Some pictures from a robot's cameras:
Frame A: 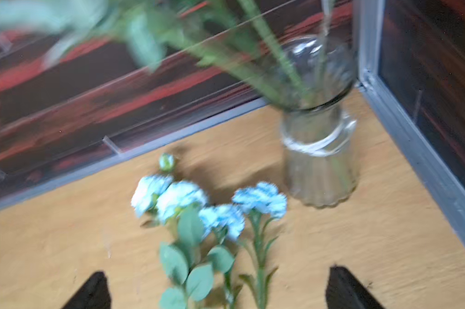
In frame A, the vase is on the right.
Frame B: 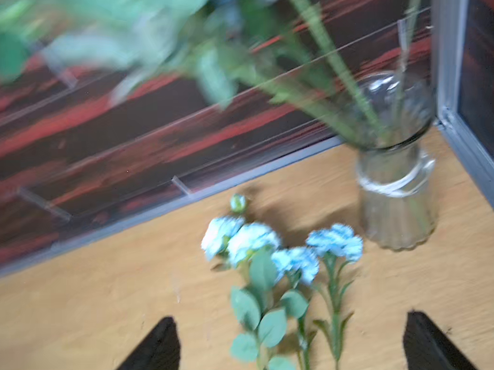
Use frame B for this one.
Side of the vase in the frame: right.
